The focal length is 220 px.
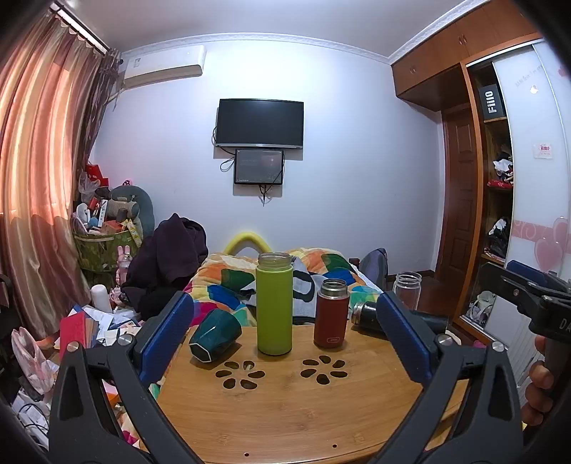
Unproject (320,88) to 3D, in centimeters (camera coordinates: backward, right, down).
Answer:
(-174.6, 33.2, -134.6)

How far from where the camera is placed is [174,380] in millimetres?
248

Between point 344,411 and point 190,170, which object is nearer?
point 344,411

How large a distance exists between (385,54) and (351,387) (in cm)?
282.6

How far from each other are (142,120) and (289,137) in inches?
55.64

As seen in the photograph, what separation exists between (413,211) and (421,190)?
26.7 cm

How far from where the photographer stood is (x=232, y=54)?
1.558 meters

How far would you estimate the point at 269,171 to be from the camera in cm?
175.9

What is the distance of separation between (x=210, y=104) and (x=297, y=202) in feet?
3.958

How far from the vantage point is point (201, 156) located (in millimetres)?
1713

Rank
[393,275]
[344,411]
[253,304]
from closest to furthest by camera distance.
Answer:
1. [344,411]
2. [253,304]
3. [393,275]

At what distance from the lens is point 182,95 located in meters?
1.575

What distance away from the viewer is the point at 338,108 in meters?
1.803

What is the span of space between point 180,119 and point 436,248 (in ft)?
10.122

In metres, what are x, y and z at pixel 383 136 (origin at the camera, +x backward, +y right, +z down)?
(-1.912, 0.988, -0.956)

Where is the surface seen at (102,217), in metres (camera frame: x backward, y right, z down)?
(-1.321, -1.490, -0.111)

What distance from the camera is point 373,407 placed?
206 mm

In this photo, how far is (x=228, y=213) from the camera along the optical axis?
1833mm

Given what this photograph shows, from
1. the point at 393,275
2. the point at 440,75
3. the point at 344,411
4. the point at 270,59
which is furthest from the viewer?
the point at 393,275

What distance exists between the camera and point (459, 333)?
1.116 metres

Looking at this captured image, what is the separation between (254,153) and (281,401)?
173.7 cm

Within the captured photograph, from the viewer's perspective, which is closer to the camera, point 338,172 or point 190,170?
point 190,170

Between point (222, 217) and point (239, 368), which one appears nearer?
point (239, 368)
